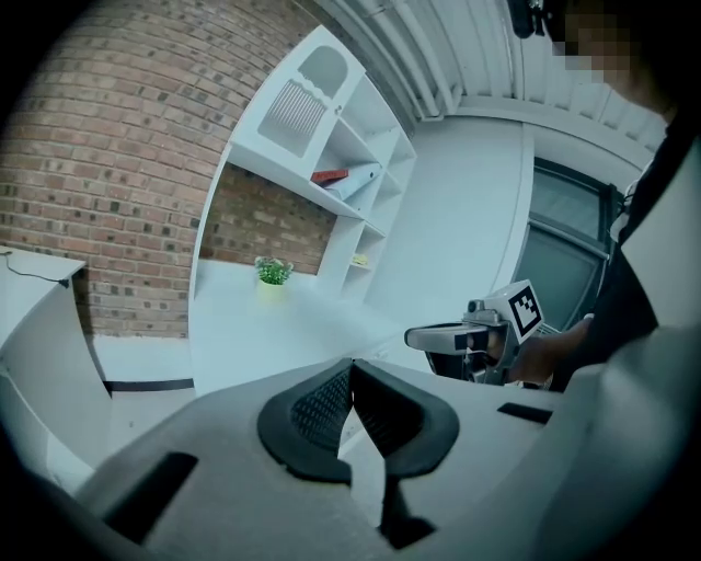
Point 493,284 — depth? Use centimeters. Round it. ~92 centimeters
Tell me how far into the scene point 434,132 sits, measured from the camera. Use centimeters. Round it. ~122 centimeters
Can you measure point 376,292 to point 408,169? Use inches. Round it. ~40 inches
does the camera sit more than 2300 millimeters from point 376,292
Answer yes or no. no
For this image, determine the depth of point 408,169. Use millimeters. ~1050 millimeters
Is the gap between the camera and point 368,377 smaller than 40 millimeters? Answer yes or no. no
